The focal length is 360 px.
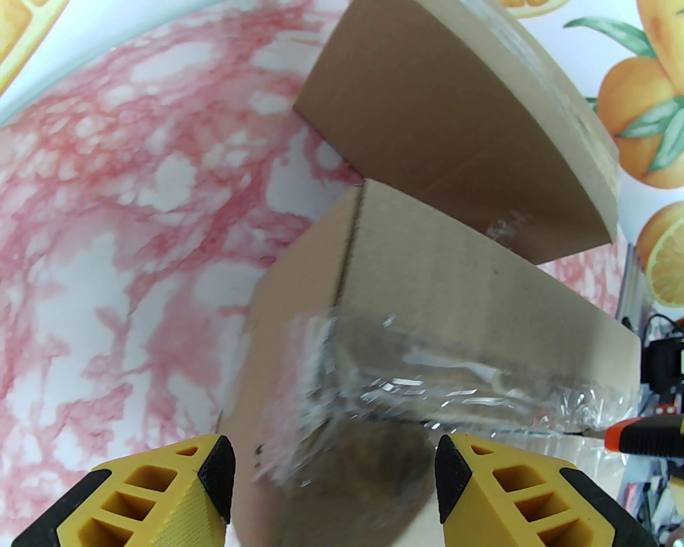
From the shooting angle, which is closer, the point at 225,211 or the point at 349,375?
the point at 349,375

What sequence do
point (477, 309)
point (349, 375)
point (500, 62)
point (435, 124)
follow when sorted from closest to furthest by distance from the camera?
point (349, 375)
point (477, 309)
point (500, 62)
point (435, 124)

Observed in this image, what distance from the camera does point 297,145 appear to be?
29.0cm

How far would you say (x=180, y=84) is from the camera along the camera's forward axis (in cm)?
26.0

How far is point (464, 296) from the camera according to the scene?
0.109 m

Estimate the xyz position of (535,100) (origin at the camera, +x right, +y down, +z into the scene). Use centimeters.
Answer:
(12.1, -10.5, 16.9)

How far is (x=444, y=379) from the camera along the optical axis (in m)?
0.100

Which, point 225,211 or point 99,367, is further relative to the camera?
point 225,211

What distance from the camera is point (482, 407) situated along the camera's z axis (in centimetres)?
10.5

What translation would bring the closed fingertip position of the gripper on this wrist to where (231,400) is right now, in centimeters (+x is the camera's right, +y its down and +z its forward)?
(-5.9, 3.3, 11.9)

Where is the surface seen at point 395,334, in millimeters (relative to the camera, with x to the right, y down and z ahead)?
(17, 16, 97)

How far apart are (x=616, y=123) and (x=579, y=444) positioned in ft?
2.108

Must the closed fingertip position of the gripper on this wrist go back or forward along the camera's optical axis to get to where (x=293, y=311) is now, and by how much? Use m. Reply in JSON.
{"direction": "forward", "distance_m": 0.037}

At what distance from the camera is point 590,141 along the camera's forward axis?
193 millimetres

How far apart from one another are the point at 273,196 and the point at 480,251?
190 mm

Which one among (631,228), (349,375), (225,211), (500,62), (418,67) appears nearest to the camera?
(349,375)

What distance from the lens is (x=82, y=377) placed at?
7.49 inches

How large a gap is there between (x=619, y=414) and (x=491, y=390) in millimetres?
137

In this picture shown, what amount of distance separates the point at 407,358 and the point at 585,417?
0.393 ft

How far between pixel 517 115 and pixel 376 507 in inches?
7.99

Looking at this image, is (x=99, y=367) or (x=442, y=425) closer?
(x=442, y=425)

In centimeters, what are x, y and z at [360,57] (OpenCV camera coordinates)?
(1.8, -14.4, 20.6)

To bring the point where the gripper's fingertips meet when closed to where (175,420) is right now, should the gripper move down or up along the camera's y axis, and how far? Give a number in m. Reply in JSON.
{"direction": "down", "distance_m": 0.052}

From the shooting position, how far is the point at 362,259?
0.099 metres

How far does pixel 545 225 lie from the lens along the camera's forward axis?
211mm

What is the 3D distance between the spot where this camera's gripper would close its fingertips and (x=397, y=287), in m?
0.049

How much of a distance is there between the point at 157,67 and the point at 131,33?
0.244 feet
